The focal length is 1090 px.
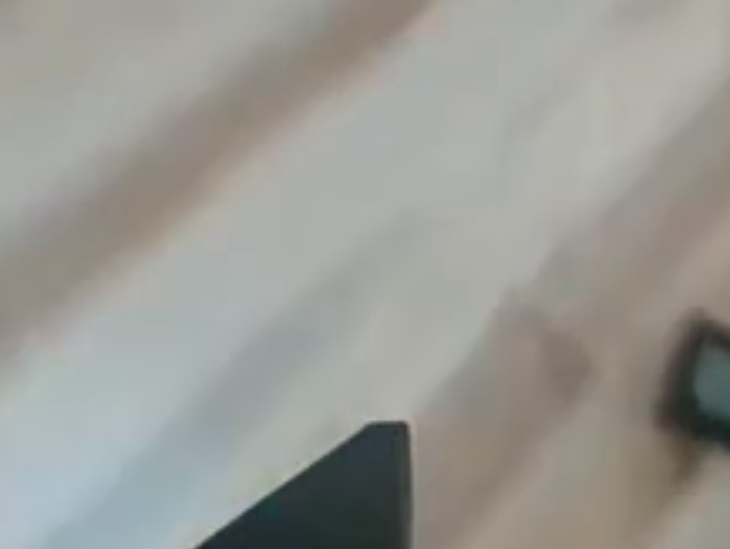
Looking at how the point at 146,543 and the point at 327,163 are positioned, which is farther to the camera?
the point at 327,163

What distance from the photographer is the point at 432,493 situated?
0.328 metres

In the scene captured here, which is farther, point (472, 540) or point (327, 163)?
point (327, 163)

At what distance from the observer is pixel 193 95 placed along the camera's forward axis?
1.239 feet

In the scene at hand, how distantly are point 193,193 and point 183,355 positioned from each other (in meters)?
0.055

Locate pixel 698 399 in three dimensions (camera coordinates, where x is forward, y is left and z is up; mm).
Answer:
(335, -105, -39)

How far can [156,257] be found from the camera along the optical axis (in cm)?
35.2

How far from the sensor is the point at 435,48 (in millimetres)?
396

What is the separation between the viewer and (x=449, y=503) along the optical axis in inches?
12.89

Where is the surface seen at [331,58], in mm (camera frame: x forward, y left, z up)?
(389, 11, 76)

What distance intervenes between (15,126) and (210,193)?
6.5 cm

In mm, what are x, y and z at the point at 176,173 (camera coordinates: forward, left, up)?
(365, 60, 33)

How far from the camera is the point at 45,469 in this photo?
322mm

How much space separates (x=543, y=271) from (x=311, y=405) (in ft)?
0.295

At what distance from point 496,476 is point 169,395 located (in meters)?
0.101

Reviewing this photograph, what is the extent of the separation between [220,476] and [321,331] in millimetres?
54

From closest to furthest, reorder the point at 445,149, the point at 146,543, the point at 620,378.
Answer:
the point at 146,543 < the point at 620,378 < the point at 445,149

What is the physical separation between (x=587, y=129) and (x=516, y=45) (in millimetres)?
42

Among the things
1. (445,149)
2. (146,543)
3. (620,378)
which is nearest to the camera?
(146,543)

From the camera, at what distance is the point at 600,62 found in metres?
0.401

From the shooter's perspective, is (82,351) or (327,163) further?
(327,163)

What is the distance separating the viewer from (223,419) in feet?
1.090

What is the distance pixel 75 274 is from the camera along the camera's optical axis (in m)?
0.347
